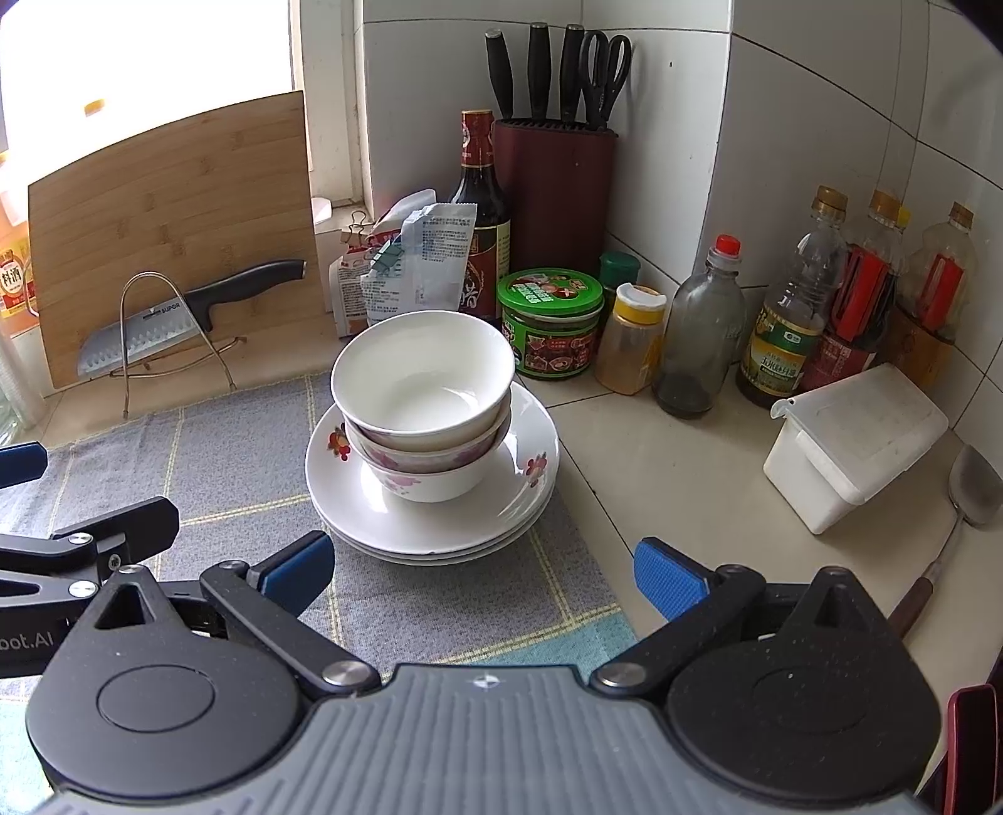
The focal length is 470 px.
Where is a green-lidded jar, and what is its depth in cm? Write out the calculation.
Pixel: (552, 323)
Edges: (501, 324), (597, 324)
Size in the image = 597 - 501 = 96 px
Actual size: about 9.0 cm
Distance = focal length * actual size / size in the image = 470 * 9.0 / 96 = 44.1 cm
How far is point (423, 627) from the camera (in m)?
0.25
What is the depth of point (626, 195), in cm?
43.3
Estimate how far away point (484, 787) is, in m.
0.04
